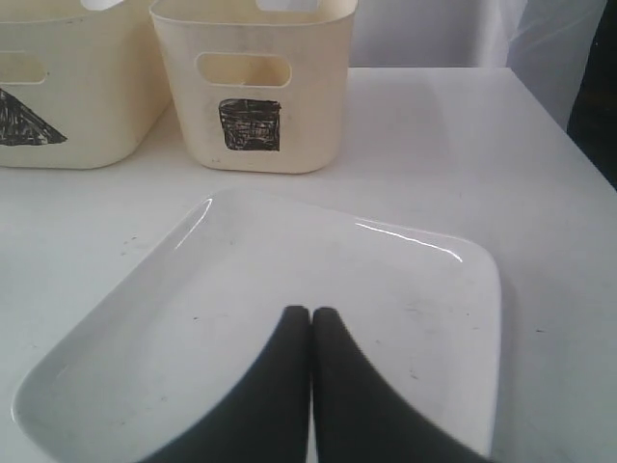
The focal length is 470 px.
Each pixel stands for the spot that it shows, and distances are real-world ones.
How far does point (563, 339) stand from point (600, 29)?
0.600 m

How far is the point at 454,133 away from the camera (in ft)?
1.800

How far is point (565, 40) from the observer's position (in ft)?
2.390

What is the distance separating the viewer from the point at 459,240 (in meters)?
0.357

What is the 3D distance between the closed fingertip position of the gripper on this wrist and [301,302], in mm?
218

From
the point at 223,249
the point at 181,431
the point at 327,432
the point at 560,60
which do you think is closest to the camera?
the point at 327,432

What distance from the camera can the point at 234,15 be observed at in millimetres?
535

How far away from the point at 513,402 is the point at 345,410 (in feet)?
0.809

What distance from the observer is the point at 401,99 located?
62.7 cm

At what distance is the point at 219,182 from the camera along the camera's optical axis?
46.5cm

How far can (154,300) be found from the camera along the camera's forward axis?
337 mm

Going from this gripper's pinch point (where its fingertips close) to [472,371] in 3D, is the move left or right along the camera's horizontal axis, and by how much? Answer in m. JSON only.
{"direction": "right", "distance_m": 0.098}

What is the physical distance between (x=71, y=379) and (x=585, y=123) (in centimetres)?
81.9

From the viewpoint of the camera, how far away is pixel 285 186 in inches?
18.08

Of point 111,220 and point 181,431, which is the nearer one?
point 181,431

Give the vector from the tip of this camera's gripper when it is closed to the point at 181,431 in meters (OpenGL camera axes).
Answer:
(-0.070, -0.087, -0.141)

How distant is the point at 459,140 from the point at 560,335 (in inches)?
10.74

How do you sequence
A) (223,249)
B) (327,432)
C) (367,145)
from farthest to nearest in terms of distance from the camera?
(367,145)
(223,249)
(327,432)

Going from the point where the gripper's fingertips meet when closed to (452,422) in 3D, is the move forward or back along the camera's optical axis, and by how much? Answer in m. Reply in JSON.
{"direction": "forward", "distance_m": 0.143}

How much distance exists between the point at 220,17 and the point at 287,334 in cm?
49.2

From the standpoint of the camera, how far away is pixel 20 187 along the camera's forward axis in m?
0.459

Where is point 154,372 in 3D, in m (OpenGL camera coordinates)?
(-0.093, -0.099, -0.291)

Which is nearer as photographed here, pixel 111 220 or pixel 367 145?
pixel 111 220

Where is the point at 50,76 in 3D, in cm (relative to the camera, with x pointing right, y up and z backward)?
(-21.5, 11.1, -40.1)

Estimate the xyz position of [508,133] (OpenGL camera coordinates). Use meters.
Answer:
(0.231, 0.088, -0.549)

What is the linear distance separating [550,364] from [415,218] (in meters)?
0.159

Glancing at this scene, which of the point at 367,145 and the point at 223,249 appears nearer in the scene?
the point at 223,249
